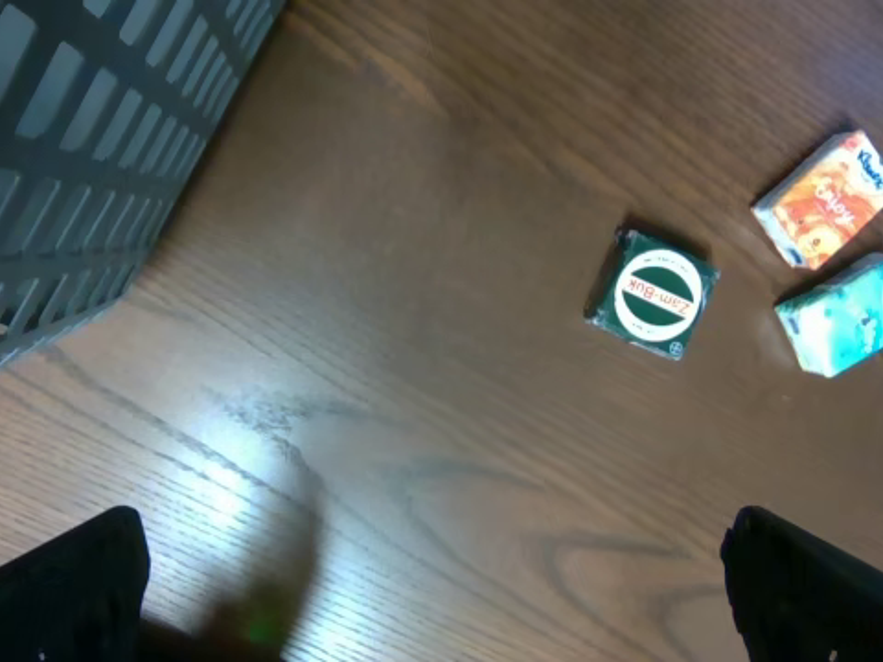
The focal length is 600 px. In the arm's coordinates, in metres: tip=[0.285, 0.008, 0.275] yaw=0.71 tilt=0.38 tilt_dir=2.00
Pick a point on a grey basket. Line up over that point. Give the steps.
Grey basket: pixel (78, 98)
Spot straight below the gripper: (379, 344)
Gap right in the picture ~ -0.093 m
Gap up in the picture ~ 0.093 m
Picture right, in the arm's axes = (cos(yaw), sin(yaw)) = (cos(0.71), sin(0.71)) = (0.758, 0.652)
Picture up, in the arm's axes = (-sin(yaw), cos(yaw)) = (-0.652, 0.758)
Move = gap right * picture right + gap up * picture up = -0.093 * (0.758, 0.652) + 0.093 * (-0.652, 0.758) = (-0.131, 0.010) m
Target = tip + move = (0.285, 0.008) + (-0.131, 0.010) = (0.154, 0.018) m
Length of the move = sqrt((-0.131)**2 + 0.010**2) = 0.131 m
Already lined up (within 0.02 m)? 0.131 >= 0.02, so no
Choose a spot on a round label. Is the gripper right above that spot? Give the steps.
Round label: pixel (657, 287)
Spot straight below the gripper: (379, 344)
Gap right in the picture ~ 0.167 m
Gap up in the picture ~ 0.038 m
Picture right, in the arm's axes = (cos(yaw), sin(yaw)) = (cos(0.71), sin(0.71)) = (0.758, 0.652)
Picture up, in the arm's axes = (-sin(yaw), cos(yaw)) = (-0.652, 0.758)
Move = gap right * picture right + gap up * picture up = 0.167 * (0.758, 0.652) + 0.038 * (-0.652, 0.758) = (0.102, 0.138) m
Target = tip + move = (0.285, 0.008) + (0.102, 0.138) = (0.387, 0.146) m
Length of the move = sqrt(0.102**2 + 0.138**2) = 0.172 m
Lined up (within 0.02 m)? 0.172 >= 0.02, so no
